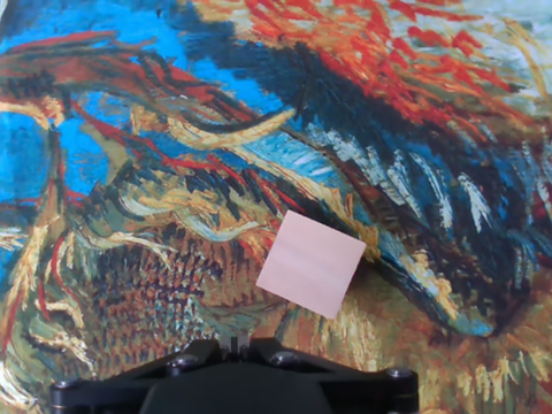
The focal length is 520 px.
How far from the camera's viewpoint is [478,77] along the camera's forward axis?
42.2cm

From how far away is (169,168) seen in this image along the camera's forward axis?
422 millimetres

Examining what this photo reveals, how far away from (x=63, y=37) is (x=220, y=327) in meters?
0.274

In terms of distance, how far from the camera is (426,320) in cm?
41.5

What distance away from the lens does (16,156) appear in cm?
42.3

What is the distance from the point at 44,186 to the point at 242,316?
0.196 metres

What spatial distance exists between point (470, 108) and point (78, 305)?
352 millimetres

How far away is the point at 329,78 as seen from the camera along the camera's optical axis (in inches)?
16.68

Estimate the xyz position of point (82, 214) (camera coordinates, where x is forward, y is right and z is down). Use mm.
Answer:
(421, -160, 6)

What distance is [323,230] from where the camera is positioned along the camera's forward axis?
1.189 ft

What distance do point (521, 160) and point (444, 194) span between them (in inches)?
2.53

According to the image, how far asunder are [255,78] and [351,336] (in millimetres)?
220

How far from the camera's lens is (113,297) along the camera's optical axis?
0.418 meters

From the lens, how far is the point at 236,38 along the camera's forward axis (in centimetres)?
42.6

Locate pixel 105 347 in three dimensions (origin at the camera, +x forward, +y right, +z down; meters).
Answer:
(0.417, -0.139, 0.115)

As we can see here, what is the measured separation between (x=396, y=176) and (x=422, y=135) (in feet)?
0.128

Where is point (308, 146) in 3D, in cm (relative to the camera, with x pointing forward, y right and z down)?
(42.2, 2.6, -4.9)

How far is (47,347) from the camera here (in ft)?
1.369
